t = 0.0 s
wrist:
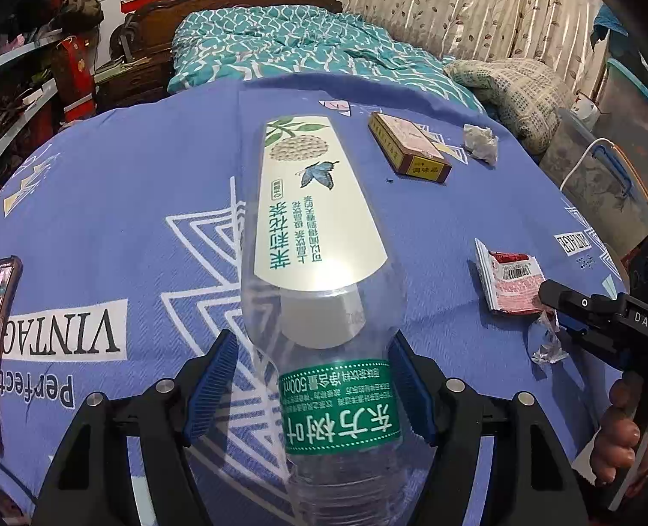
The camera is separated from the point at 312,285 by nine centimetres.
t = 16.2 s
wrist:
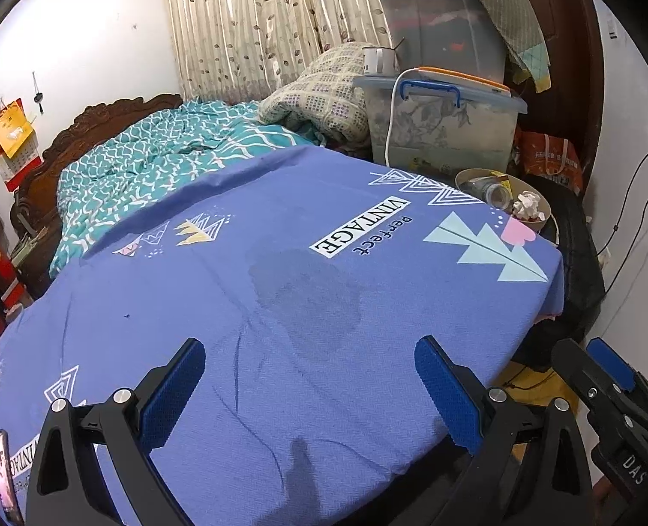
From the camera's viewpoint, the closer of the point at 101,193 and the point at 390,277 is the point at 390,277.
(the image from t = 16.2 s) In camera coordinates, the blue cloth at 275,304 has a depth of twenty-six centimetres.
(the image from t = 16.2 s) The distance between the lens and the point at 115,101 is one hundred thirty-three centimetres.
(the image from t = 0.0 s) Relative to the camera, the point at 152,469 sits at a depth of four centimetres.
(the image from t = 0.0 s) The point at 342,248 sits ten centimetres from the camera.
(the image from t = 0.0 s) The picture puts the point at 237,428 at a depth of ten centimetres.
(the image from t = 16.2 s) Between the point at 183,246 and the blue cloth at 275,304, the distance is twenty-three centimetres.
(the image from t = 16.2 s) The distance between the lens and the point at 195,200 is fifty-three centimetres.
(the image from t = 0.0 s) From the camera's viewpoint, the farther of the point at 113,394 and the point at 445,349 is the point at 445,349.
